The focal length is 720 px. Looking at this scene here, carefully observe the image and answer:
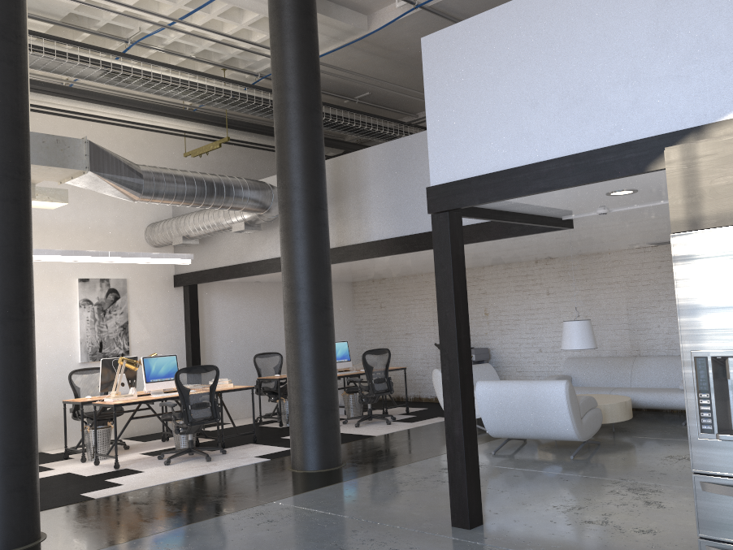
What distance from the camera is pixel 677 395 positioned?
8.66 m

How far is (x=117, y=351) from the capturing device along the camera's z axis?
10529 millimetres

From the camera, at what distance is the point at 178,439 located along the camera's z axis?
9129mm

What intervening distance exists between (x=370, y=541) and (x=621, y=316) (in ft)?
21.9

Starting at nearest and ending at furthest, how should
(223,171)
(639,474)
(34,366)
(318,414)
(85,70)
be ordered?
(34,366) → (639,474) → (318,414) → (85,70) → (223,171)

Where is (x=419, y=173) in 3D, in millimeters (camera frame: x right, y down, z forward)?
(582, -1110, 7862)

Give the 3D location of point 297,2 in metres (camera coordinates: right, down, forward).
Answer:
(-0.73, -2.87, 7.61)

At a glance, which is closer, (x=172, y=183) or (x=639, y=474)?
(x=639, y=474)

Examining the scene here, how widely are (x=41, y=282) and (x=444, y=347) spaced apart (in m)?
6.95

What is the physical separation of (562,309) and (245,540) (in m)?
7.19

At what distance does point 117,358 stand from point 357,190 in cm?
370

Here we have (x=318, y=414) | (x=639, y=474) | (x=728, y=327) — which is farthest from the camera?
(x=318, y=414)

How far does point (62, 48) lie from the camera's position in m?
8.52

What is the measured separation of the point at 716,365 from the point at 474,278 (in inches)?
351

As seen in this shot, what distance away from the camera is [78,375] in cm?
964

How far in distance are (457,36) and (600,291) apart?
6.45 meters

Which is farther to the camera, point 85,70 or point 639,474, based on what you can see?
point 85,70

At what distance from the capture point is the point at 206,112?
12.0 m

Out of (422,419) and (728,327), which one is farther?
(422,419)

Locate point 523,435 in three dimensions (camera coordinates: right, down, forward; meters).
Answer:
(1.62, 1.65, 7.41)

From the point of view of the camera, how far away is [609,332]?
10.4m

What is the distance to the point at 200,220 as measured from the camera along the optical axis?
9985mm

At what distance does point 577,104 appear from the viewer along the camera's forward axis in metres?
4.37
